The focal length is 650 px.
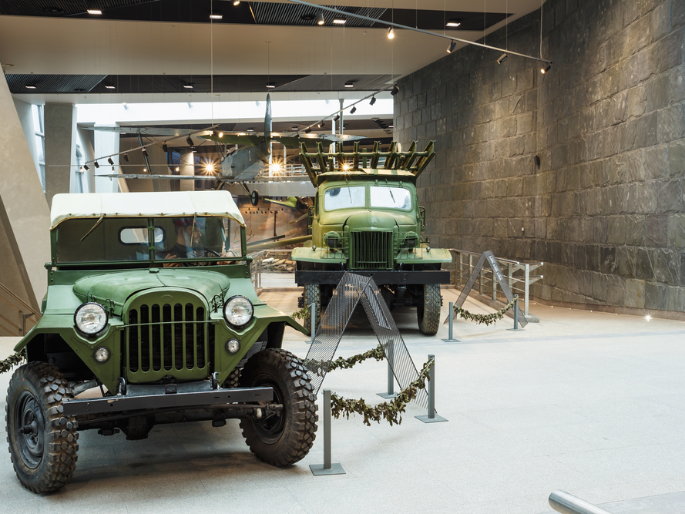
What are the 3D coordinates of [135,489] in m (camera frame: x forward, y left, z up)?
(3.83, 1.22, -1.38)

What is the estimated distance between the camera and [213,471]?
164 inches

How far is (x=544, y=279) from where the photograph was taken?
1464 cm

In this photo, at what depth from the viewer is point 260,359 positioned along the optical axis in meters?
4.42

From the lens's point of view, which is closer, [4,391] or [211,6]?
[4,391]

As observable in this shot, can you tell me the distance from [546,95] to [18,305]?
12151 millimetres

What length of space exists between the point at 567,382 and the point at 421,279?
10.1ft

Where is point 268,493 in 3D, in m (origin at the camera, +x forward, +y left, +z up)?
(3.78, 0.43, -1.38)

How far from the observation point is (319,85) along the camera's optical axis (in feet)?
74.2

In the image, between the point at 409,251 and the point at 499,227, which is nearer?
the point at 409,251

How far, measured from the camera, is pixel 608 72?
12.0m

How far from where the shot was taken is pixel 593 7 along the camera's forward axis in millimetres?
12544

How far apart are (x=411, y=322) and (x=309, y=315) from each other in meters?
2.28

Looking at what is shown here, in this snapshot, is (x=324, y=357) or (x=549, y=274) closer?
(x=324, y=357)

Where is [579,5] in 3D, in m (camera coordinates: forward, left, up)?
(13.08, -4.70, 5.01)

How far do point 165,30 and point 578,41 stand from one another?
960cm

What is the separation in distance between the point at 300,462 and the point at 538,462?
157cm

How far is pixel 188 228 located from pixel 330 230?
509 centimetres

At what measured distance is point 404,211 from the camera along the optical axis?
33.9 ft

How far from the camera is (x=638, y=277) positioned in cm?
1133

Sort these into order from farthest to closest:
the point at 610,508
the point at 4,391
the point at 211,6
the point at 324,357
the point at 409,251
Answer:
the point at 211,6
the point at 409,251
the point at 4,391
the point at 324,357
the point at 610,508

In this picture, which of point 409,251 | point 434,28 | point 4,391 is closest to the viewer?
point 4,391

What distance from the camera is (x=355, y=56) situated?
18.9 metres
